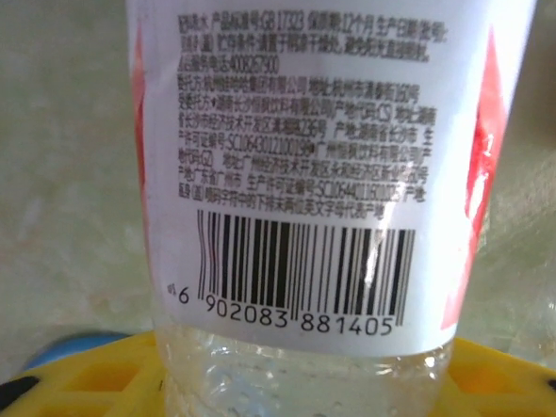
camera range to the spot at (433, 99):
5 cm.
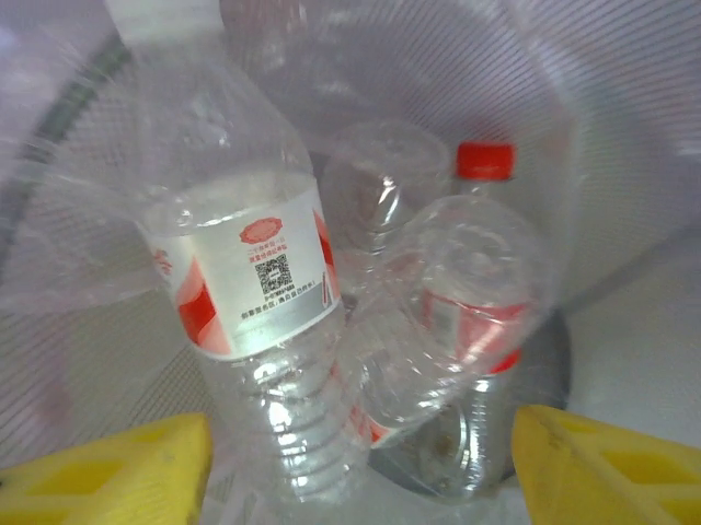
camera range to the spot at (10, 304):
13 cm.
